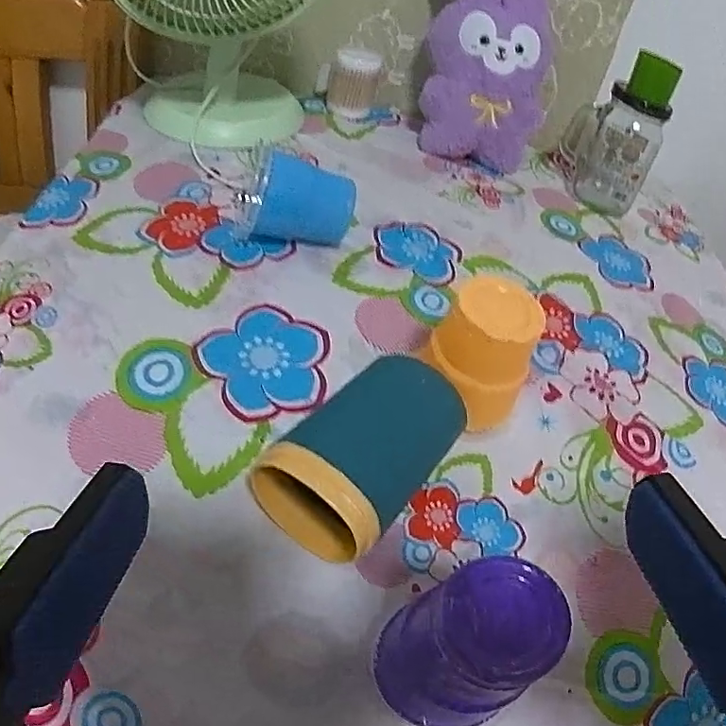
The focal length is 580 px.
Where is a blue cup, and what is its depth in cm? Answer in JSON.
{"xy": [302, 199], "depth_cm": 41.3}
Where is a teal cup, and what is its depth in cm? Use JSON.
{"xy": [367, 447], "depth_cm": 25.8}
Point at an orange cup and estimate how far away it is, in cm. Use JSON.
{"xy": [487, 353], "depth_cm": 30.5}
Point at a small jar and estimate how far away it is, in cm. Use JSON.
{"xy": [354, 81], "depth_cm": 62.5}
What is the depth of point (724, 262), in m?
0.849
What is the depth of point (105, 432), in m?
0.287
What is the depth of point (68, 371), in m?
0.308
